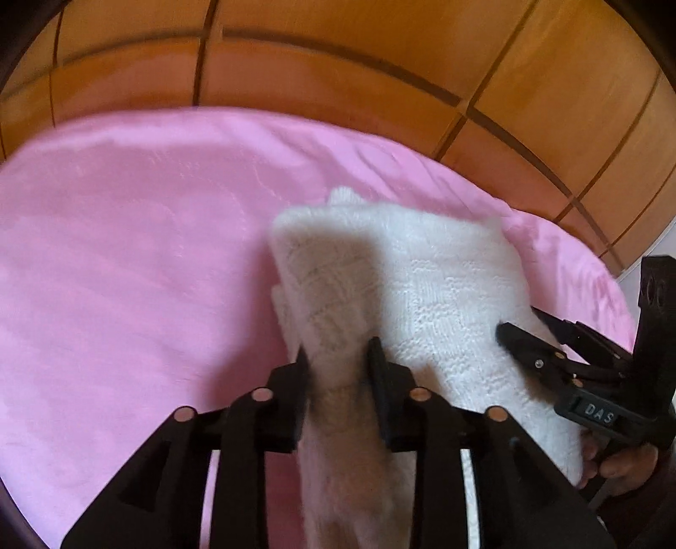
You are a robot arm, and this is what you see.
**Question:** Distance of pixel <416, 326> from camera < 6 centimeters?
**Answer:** no

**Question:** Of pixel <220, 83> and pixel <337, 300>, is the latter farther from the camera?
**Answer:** no

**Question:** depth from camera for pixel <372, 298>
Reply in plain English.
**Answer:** I'd say 13.5 centimeters.

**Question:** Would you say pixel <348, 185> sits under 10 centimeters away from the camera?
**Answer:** no

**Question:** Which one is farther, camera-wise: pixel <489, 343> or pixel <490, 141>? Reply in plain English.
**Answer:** Pixel <490, 141>, it's more distant.

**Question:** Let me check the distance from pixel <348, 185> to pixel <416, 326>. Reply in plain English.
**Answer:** Just about 18.2 centimeters.

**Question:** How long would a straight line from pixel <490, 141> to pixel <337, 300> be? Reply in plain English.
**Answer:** My estimate is 38.4 centimeters.

